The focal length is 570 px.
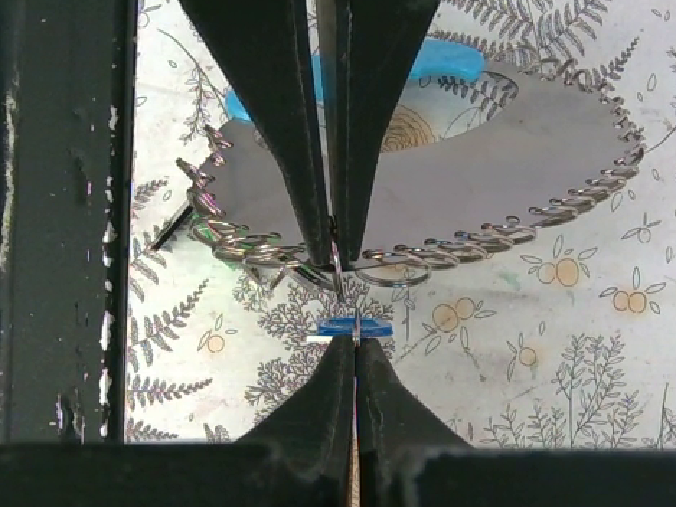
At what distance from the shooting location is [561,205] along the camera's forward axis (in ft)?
0.576

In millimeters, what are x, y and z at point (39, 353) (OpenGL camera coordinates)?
(-126, -42, -240)

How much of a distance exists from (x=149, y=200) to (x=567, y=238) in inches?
7.36

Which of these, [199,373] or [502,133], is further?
[199,373]

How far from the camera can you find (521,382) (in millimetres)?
249

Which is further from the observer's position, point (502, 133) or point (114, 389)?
point (114, 389)

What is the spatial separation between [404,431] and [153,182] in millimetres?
195

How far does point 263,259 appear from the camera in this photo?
6.30 inches

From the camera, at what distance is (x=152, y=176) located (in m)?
0.248

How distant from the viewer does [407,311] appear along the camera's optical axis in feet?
0.817

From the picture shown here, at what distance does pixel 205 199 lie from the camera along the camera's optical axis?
6.75 inches

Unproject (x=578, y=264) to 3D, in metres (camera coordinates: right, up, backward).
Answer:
(0.110, -0.005, -0.254)

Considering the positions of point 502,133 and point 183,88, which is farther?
point 183,88

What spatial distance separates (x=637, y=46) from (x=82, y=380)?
0.292 metres

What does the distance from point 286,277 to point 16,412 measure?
12.6 centimetres

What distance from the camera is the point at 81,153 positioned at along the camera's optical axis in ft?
0.809

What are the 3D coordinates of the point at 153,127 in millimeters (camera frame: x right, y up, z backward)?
(-80, 54, -250)

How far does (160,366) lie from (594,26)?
0.821 feet

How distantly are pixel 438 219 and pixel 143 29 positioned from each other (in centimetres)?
16.7

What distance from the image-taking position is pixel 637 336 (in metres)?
0.253

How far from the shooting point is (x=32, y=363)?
0.784 ft
